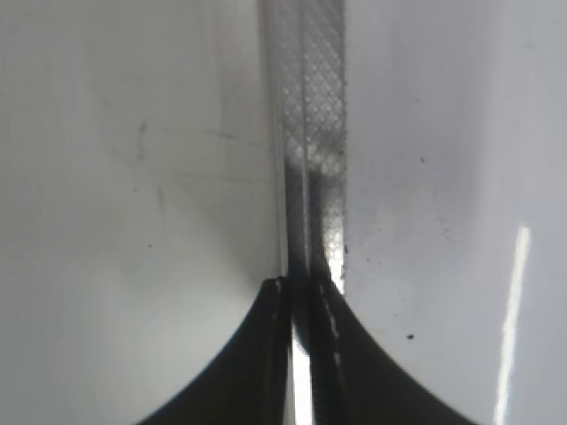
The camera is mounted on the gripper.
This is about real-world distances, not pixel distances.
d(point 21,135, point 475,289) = 126 millimetres
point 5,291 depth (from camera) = 115 millimetres
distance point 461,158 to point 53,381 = 128 millimetres
